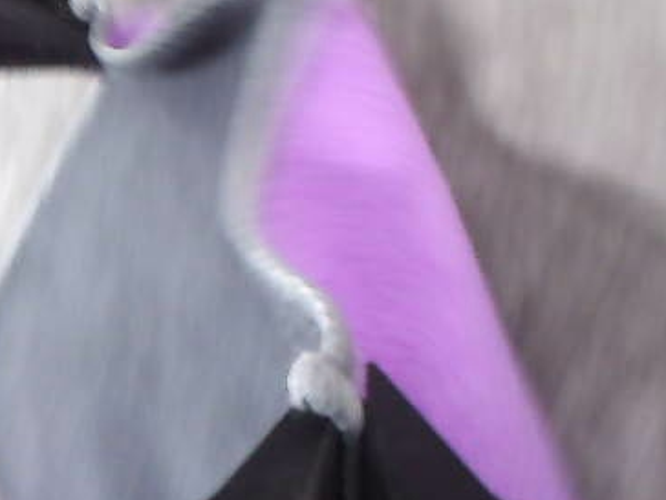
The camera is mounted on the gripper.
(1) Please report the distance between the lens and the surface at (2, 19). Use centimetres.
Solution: 23.0 cm
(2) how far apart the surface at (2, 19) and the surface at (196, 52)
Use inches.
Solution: 2.1 in
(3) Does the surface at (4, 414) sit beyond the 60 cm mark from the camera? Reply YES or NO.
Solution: NO
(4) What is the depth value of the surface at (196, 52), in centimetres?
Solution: 24.5 cm
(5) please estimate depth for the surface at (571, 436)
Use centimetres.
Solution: 15.1 cm
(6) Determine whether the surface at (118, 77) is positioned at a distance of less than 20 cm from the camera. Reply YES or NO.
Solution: NO
